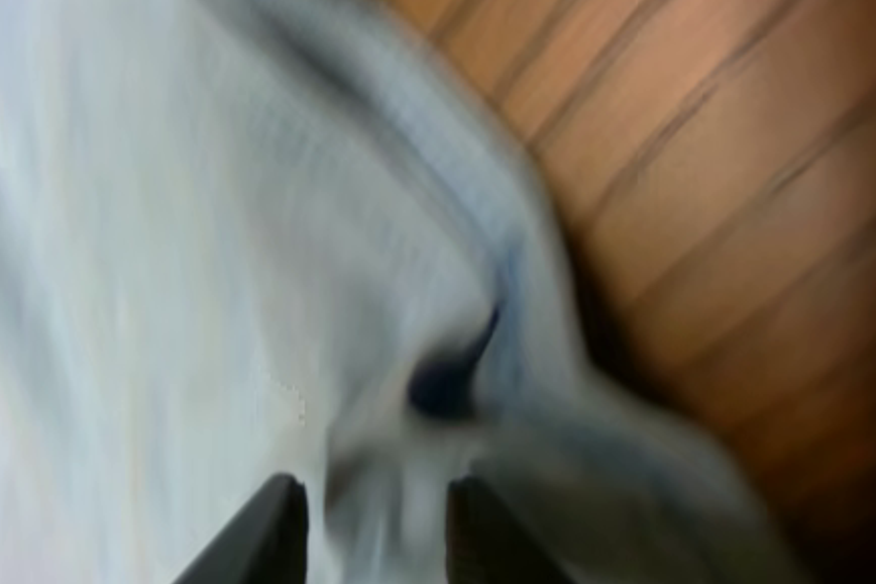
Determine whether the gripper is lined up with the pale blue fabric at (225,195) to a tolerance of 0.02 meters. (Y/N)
N.
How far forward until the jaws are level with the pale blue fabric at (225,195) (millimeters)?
About 36 millimeters, forward only.
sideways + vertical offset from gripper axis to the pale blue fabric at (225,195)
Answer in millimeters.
The gripper should go 26 millimeters left and 36 millimeters up.
